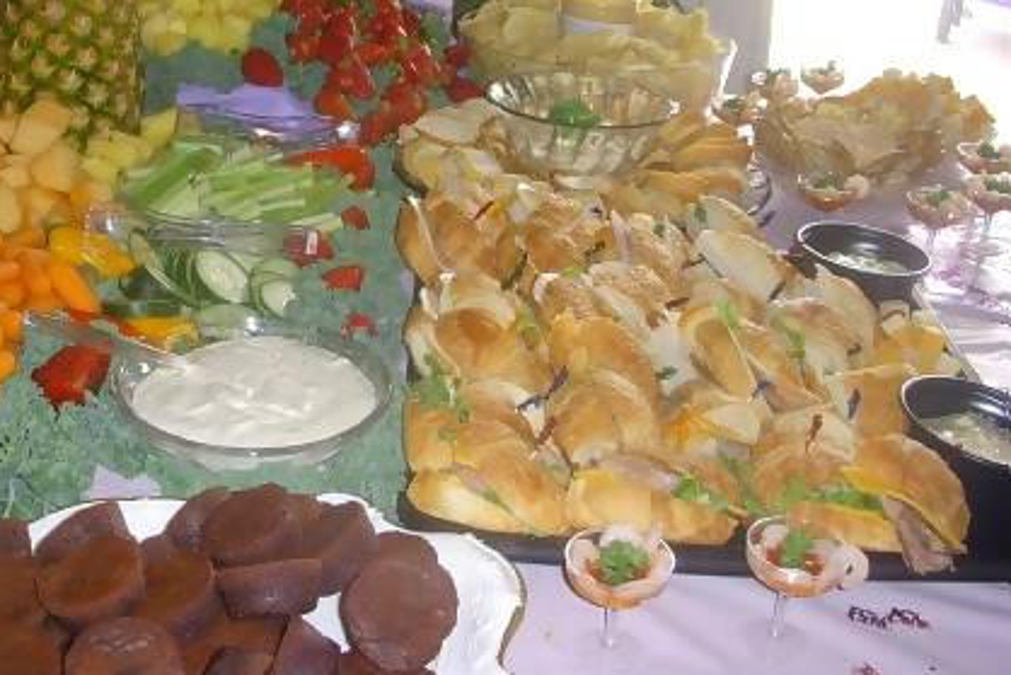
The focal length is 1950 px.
### How far off is the sandwich platter near <663, 388> from pixel <859, 349>?
0.16 meters

### If you stretched a string from the stemmed glass near <799, 574> straight to the glass dip bowl near <245, 453>, how long would it be?
0.35 meters

### From where the camera stands, is the stemmed glass near <799, 574> or pixel <68, 95> closer?
The stemmed glass near <799, 574>

### The sandwich platter near <663, 388> is how far from the camera?
1.35 meters

### What is the true 3D distance from pixel <68, 95> to pixel <714, 475>?
0.76 meters

